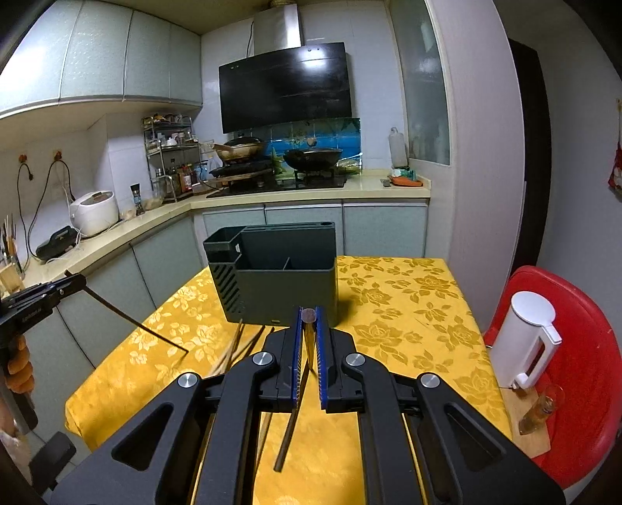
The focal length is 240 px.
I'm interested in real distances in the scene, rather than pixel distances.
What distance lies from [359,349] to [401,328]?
0.277 feet

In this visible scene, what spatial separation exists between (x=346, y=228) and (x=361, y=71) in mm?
1075

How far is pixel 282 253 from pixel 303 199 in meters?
0.695

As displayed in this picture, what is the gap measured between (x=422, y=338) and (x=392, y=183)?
2.967ft

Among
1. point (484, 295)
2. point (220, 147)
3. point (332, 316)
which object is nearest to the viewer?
point (332, 316)

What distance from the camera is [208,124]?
1486mm

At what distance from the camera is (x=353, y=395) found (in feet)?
0.200

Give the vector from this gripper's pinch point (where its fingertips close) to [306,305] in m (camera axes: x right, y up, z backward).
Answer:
(-0.004, -0.043, -0.250)

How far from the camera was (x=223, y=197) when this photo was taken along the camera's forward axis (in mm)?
1160

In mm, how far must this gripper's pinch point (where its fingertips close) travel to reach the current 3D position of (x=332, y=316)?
265

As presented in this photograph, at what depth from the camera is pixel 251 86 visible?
1215mm

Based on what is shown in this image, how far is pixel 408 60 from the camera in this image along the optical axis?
2.958 ft

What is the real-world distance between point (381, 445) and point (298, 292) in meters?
0.332

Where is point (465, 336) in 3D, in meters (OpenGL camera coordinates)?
(0.261, -0.134, -0.320)

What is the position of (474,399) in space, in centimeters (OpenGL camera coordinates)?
(21.6, -18.9, -21.3)

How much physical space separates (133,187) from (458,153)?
152.1cm

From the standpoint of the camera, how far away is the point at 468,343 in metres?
0.303

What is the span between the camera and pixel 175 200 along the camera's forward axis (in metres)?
1.256

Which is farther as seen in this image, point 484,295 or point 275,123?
point 275,123

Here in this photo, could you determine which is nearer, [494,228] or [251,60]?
[494,228]

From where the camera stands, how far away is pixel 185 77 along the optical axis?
1.160 m

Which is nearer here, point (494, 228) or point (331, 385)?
point (331, 385)

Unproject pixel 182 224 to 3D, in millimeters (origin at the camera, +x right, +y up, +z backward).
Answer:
(-662, 163, -1128)

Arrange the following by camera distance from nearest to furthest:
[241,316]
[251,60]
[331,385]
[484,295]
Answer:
1. [331,385]
2. [241,316]
3. [484,295]
4. [251,60]

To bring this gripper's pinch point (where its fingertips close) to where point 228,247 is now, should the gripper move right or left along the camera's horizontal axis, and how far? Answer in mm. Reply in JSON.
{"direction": "left", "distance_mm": 124}

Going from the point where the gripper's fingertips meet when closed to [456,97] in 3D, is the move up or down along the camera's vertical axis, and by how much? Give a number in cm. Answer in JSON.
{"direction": "up", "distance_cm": 53.0}

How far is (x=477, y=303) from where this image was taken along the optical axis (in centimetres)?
79.3
